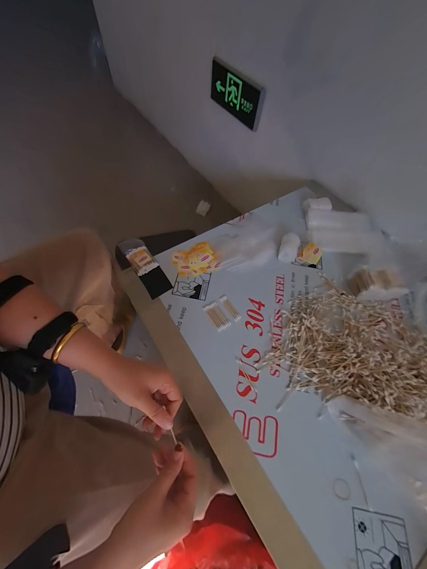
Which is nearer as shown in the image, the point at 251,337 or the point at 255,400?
the point at 255,400

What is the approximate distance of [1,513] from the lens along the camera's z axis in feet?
0.957

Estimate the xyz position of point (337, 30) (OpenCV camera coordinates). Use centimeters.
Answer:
(35.7, -73.1, 65.4)

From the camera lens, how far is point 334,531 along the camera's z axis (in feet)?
1.276

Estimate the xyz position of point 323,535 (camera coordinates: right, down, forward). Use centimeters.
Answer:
(18.6, 42.6, 38.7)

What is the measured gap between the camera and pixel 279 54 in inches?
30.31

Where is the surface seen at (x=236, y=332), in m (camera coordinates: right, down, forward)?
(0.055, 0.117, 0.550)

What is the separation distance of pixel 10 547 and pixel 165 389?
0.252 meters

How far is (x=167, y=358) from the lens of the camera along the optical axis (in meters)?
0.541

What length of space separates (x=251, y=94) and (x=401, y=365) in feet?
3.591

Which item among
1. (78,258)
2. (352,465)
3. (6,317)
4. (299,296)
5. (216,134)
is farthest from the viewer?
(216,134)

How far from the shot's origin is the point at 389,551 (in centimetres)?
37.9

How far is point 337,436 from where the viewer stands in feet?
1.482

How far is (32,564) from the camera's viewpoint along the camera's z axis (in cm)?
24.8

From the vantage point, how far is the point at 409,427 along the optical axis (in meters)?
0.359

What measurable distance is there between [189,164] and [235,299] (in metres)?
1.288

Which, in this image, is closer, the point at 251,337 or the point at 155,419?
the point at 155,419

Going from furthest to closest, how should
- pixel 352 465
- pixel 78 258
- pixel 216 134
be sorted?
pixel 216 134 > pixel 78 258 > pixel 352 465

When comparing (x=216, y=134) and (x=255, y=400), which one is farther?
(x=216, y=134)

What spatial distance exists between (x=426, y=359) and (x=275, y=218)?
1.748ft

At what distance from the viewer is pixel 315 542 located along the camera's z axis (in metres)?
0.383

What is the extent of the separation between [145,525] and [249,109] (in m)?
1.289

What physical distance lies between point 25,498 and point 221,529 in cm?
44.8
